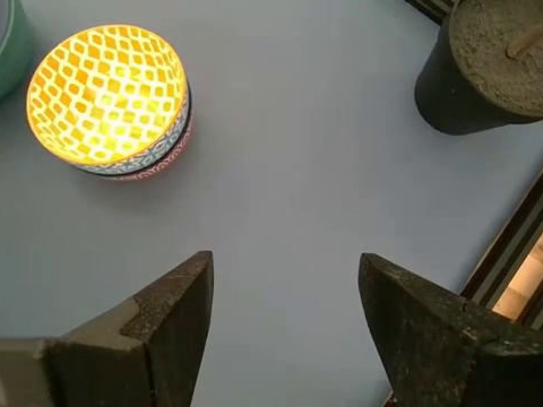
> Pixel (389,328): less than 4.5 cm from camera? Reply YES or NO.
NO.
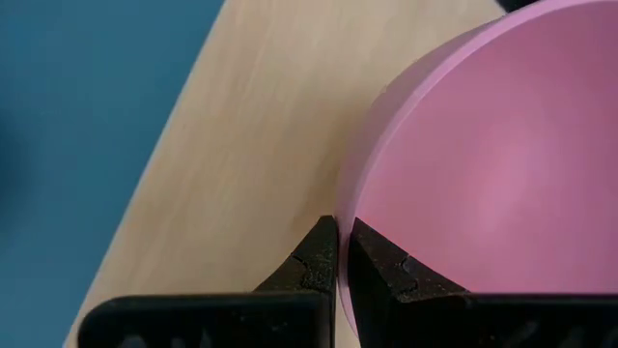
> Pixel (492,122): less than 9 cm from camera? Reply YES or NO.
NO.
